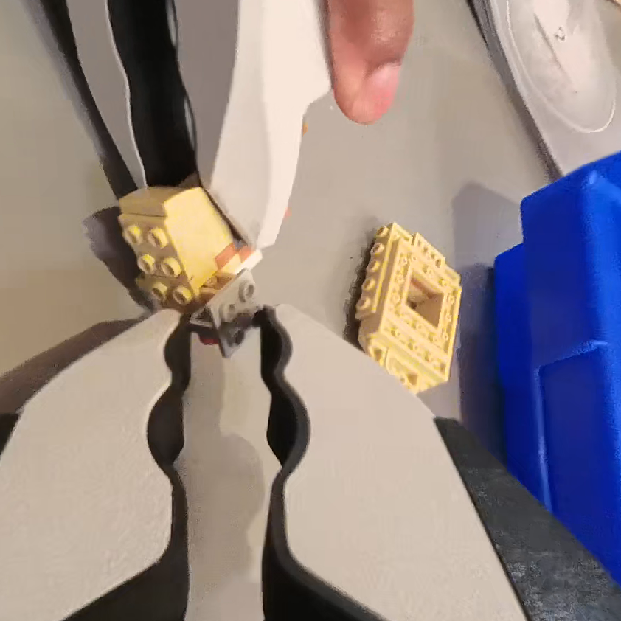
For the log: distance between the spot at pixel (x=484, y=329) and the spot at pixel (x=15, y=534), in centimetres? 21.1 centimetres.
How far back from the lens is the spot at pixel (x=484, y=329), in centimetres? 25.0 centimetres.
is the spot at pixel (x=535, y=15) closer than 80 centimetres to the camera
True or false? True.
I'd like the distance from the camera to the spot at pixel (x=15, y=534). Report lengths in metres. 0.067 metres.
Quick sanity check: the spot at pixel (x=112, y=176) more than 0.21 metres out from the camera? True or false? False.
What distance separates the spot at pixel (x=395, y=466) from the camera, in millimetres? 87 millimetres.
